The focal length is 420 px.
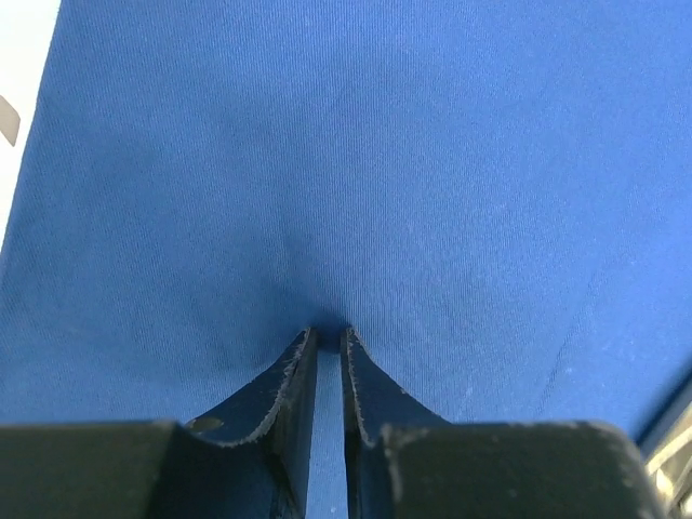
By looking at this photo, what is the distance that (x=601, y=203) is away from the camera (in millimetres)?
156

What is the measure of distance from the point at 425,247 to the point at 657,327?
0.12 meters

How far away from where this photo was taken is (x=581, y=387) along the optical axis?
0.18 meters

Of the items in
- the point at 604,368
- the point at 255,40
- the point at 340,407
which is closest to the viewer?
the point at 255,40

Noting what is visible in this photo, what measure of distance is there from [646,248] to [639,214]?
0.01m

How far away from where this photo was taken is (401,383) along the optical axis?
0.16 metres

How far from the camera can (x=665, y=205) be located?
0.16 m

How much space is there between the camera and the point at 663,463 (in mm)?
203

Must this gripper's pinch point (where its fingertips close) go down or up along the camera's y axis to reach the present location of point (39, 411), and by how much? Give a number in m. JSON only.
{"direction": "down", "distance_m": 0.025}

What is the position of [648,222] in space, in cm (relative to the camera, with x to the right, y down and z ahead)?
(11.5, -1.6, 16.2)

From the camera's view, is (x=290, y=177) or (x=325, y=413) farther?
(x=325, y=413)

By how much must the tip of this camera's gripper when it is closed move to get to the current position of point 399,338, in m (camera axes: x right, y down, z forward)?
(0.025, 0.004, 0.008)

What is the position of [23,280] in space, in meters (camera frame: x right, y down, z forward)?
(-0.100, 0.005, 0.126)

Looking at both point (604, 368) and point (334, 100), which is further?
point (604, 368)

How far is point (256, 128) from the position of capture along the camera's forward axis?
0.13 meters

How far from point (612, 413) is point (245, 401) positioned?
18.0 centimetres

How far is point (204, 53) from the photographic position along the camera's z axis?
0.388 ft

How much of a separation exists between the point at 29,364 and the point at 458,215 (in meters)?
0.15

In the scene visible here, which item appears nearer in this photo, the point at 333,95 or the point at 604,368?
the point at 333,95

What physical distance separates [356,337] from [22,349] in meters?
0.11

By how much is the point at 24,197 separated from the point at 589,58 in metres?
0.18

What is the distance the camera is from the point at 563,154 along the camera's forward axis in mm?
147

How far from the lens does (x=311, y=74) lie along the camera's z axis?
0.12m

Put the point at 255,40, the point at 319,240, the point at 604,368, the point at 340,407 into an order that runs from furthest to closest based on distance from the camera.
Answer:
the point at 604,368 → the point at 340,407 → the point at 319,240 → the point at 255,40

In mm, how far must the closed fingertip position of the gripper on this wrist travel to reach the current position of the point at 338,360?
13

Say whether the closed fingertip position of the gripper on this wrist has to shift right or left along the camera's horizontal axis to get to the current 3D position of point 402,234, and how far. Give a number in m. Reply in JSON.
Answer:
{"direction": "right", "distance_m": 0.025}

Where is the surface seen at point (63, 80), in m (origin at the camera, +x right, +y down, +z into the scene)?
(-0.079, -0.050, 0.114)
